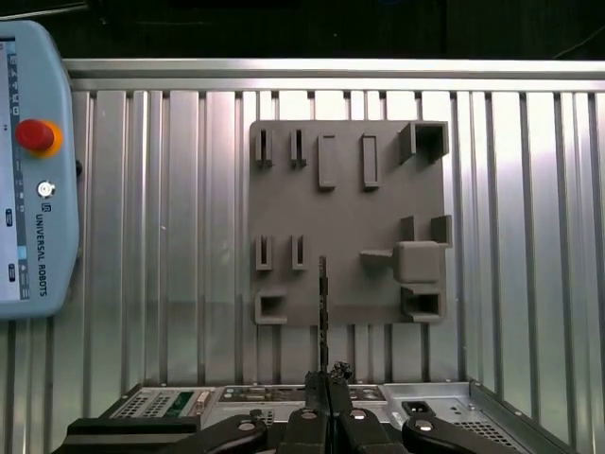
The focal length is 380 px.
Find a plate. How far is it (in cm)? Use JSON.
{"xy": [350, 218], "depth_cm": 39.7}
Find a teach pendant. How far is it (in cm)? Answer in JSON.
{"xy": [28, 170], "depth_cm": 36.1}
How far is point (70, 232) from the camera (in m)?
0.360
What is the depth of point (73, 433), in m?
0.254
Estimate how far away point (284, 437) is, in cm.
10.3
